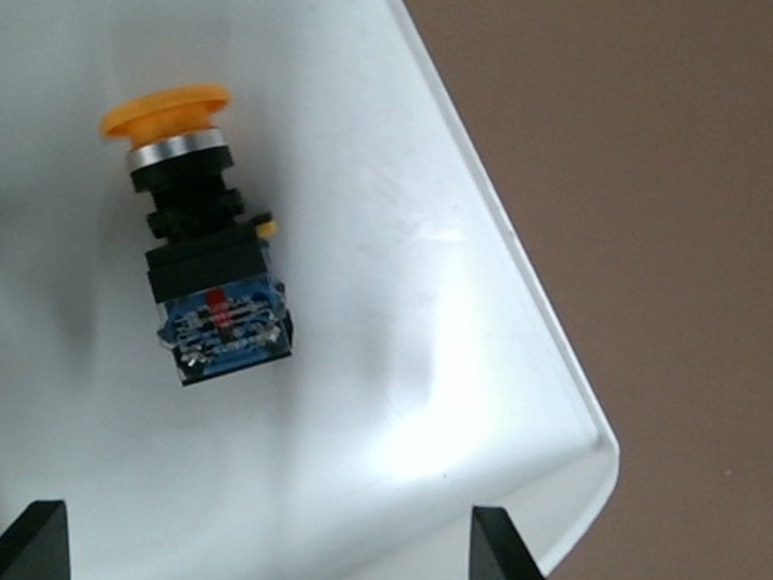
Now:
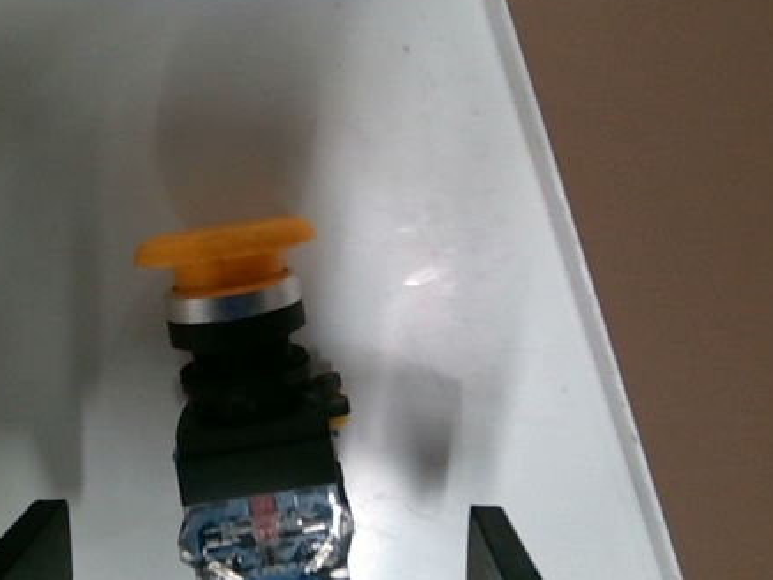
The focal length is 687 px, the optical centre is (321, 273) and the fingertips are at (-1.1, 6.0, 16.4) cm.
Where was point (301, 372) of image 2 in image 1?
[231, 197]
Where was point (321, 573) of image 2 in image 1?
[267, 346]
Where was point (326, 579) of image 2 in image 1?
[272, 350]
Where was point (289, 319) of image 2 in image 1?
[218, 159]
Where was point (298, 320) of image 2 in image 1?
[225, 161]
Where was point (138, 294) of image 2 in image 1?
[114, 171]
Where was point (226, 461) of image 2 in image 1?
[183, 265]
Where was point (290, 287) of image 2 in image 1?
[216, 135]
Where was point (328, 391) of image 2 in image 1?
[258, 214]
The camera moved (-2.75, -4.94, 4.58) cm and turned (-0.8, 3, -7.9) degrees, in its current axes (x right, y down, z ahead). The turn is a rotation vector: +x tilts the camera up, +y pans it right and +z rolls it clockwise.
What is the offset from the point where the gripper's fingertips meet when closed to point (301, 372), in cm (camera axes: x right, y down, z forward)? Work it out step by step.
Same point in image 1: (231, 197)
Lens distortion: small
With the camera's turn undone = (231, 197) rotated by (0.8, -3, 7.9) degrees = (206, 172)
Parallax in y = 172 - 372 = -200 px
Pixels from centre = 172 - 273 = -101 px
Depth = (focal length * move down - pixels from centre * move ahead) / parallax = (687 * (-4.94) - (-101) * 4.58) / (-200) = (-3393.78 - (-462.58)) / (-200) = -2931.2 / (-200) = 14.7 cm
Right of the camera = (x - centre x) * depth / focal length = (301 - 321) * 14.7 / 687 = -0.4 cm
Down from the camera = (y - centre y) * depth / focal length = (372 - 273) * 14.7 / 687 = 2.1 cm
Offset = (right, down, depth) - fingertips = (-0.4, 2.1, 14.7) - (-1.1, 6.0, 16.4) = (0.7, -3.9, -1.7) cm
Between the fingers? no
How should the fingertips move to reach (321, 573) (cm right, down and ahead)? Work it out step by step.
Same point in image 1: (267, 346)
Lens distortion: small
With the camera's turn undone = (267, 346) rotated by (0.8, -3, 7.9) degrees = (222, 326)
Parallax in y = 326 - 573 = -247 px
Pixels from centre = 326 - 273 = 53 px
Depth = (focal length * move down - pixels from centre * move ahead) / parallax = (687 * (-4.94) - 53 * 4.58) / (-247) = (-3393.78 - 242.74) / (-247) = -3636.52 / (-247) = 14.7 cm
Right of the camera = (x - centre x) * depth / focal length = (321 - 321) * 14.7 / 687 = 0.0 cm
Down from the camera = (y - centre y) * depth / focal length = (573 - 273) * 14.7 / 687 = 6.4 cm
Offset = (right, down, depth) - fingertips = (0.0, 6.4, 14.7) - (-1.1, 6.0, 16.4) = (1.1, 0.4, -1.7) cm
Between the fingers? yes
